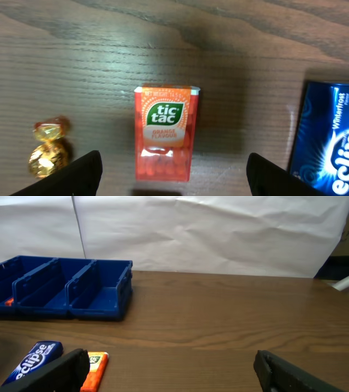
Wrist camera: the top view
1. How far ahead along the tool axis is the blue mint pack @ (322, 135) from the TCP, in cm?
2.3 centimeters.
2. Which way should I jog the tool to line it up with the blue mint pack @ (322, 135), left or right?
Right.
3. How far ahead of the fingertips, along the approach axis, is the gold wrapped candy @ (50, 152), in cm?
1.1 centimeters.
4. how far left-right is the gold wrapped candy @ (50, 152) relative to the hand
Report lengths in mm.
77 millimeters left.
